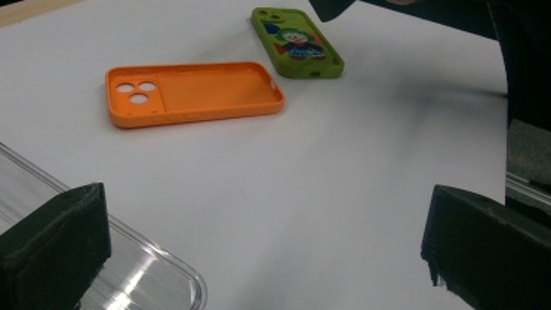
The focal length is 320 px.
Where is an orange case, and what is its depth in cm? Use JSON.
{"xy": [159, 95], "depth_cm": 29.3}
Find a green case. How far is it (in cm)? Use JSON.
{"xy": [305, 58], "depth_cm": 34.9}
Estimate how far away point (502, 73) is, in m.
0.41
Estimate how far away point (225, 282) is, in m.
0.19
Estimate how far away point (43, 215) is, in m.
0.07
